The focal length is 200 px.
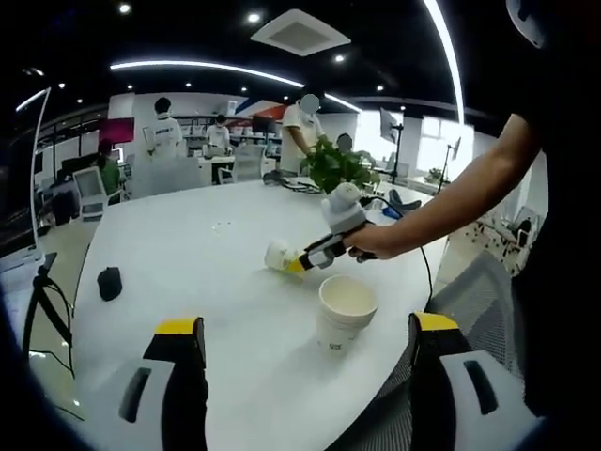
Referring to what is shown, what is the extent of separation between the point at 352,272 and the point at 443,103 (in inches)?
216.71

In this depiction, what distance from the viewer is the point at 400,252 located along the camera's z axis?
0.30 metres

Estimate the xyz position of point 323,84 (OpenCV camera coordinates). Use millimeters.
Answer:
(494, -3701, 4270)

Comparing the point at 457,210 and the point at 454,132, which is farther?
the point at 454,132

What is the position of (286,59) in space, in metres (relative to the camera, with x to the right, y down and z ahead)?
(-0.377, -3.493, 3.122)

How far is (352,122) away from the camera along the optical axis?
18.422 feet

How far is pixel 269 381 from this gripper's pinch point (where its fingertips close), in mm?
172

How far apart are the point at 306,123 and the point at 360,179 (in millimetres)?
1103

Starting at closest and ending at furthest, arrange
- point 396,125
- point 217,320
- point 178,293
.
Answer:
point 217,320
point 178,293
point 396,125

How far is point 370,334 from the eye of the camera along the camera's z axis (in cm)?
28.2

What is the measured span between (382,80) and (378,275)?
193.17 inches

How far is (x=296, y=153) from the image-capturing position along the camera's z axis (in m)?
1.71

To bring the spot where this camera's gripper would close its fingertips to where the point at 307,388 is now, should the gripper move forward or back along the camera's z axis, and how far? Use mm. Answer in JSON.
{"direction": "forward", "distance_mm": 66}

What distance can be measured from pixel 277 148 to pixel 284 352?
19.234 feet

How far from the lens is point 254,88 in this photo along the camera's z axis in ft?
14.89

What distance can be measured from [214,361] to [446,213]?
399 mm

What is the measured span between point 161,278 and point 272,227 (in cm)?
38.1

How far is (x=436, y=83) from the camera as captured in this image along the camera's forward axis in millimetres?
2713

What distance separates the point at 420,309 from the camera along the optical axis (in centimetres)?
33.1

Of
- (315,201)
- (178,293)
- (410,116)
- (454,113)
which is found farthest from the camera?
(410,116)

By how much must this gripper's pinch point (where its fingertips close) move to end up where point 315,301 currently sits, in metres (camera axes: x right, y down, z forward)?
(0.024, 0.092, 0.229)

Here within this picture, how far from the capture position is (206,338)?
0.783 feet

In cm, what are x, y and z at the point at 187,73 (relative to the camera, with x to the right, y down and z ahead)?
(-266.2, -342.6, 291.9)

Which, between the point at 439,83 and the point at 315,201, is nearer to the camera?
the point at 315,201

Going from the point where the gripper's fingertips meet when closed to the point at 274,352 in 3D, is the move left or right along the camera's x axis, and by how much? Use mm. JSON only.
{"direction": "left", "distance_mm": 40}

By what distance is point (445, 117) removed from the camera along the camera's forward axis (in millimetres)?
3779

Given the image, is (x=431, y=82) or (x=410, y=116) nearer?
(x=431, y=82)
